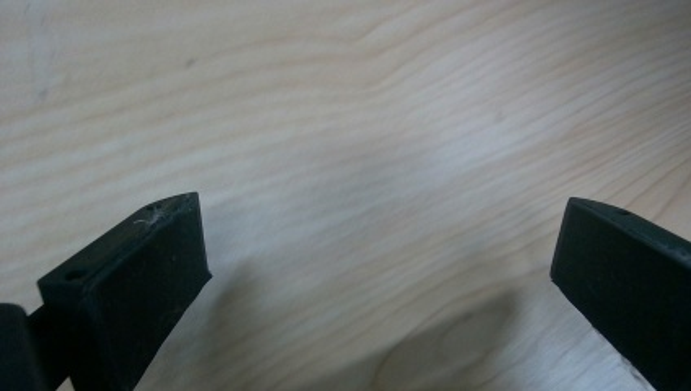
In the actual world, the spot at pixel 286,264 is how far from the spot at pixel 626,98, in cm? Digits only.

14.5

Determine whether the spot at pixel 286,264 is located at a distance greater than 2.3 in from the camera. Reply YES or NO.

YES

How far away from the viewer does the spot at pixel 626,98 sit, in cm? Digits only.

13.8

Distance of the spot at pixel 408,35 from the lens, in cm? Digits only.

15.1

